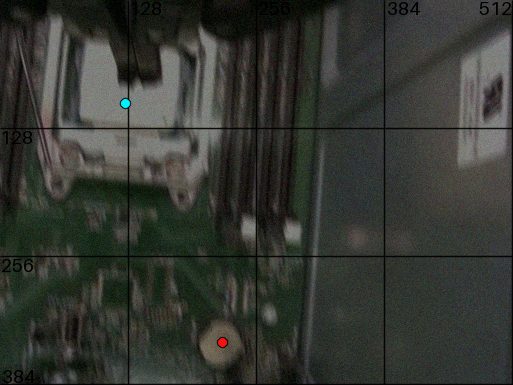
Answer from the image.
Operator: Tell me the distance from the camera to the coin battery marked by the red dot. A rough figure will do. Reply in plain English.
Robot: Roughly 196 mm.
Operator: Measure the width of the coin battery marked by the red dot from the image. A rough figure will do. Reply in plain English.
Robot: Somewhere near 21 mm.
